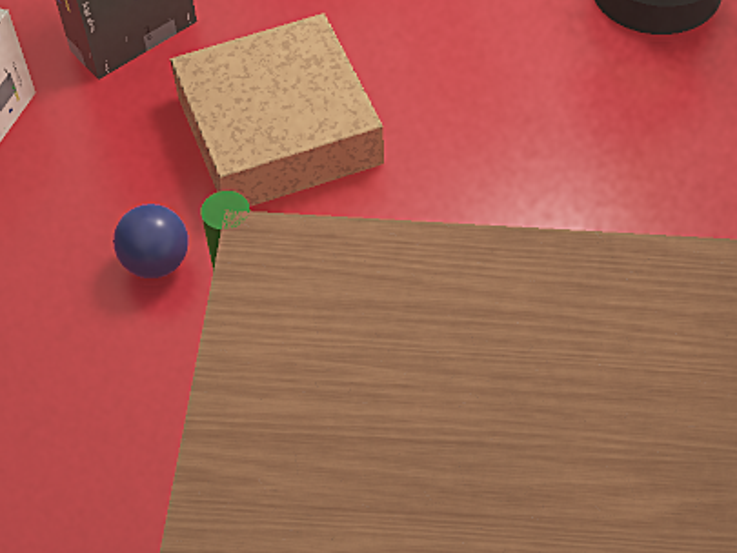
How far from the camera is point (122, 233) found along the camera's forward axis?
831 millimetres

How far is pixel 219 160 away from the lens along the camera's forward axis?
863mm

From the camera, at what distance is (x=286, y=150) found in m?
0.866

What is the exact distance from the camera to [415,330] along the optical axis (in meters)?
0.492
